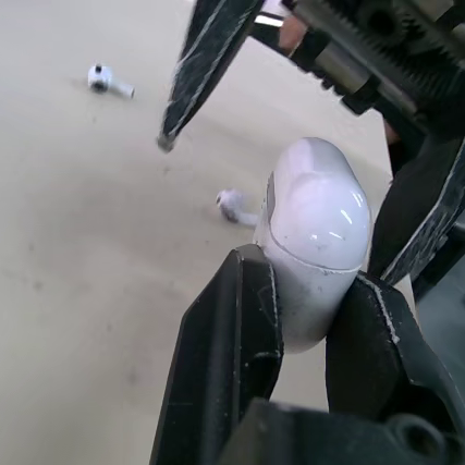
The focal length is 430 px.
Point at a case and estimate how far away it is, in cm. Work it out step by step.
Position in the image: (316, 231)
Edge pixels: (265, 255), (370, 225)
Size in the image = √((370 - 265)² + (255 - 225)²) = 109 px
Actual size ≈ 2.1 cm
Depth = focal length · actual size / size in the image = 430 · 2.1 / 109 = 8.3 cm
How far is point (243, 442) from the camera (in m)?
0.05
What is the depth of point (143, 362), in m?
0.15
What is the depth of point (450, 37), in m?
0.11
